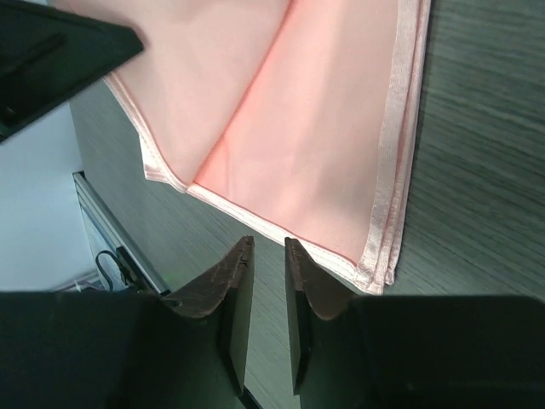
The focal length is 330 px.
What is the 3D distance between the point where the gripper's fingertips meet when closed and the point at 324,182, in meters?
0.046

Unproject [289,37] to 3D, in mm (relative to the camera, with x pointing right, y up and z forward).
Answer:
(7, 79, 157)

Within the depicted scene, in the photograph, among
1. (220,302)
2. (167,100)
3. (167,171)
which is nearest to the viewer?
(220,302)

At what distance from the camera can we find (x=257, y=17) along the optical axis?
15.8 cm

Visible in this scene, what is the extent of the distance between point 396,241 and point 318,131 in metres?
0.063

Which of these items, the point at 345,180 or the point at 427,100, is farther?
the point at 345,180

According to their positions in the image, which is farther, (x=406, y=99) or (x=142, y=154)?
(x=142, y=154)

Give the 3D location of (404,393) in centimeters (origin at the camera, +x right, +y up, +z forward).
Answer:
(1.2, -1.7, 2.9)

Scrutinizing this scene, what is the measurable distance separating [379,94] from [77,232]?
75.5 centimetres

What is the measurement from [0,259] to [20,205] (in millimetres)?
122

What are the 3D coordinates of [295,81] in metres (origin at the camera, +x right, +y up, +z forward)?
(0.011, 0.060, 0.162)

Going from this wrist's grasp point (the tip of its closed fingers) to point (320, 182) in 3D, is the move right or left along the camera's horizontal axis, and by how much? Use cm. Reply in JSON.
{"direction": "right", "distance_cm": 2.7}

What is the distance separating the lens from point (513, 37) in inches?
3.88

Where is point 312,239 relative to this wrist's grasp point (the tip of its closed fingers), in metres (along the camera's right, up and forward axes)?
(0.025, -0.002, 0.042)

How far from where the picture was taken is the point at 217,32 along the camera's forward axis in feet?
0.554

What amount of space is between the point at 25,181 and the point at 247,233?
548 millimetres

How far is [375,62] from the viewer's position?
130 millimetres

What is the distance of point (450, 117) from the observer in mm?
119

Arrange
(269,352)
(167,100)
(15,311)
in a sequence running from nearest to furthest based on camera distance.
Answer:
(15,311) → (167,100) → (269,352)

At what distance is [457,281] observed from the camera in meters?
0.137

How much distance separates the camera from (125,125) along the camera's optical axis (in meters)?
0.357

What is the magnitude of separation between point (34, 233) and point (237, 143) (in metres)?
0.632

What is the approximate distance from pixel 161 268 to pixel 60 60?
313mm

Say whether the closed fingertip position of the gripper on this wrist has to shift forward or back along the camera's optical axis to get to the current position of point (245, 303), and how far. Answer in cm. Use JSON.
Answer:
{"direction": "back", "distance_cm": 2.7}

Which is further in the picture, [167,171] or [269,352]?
[269,352]

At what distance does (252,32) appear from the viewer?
6.44 inches

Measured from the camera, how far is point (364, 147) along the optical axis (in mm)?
146
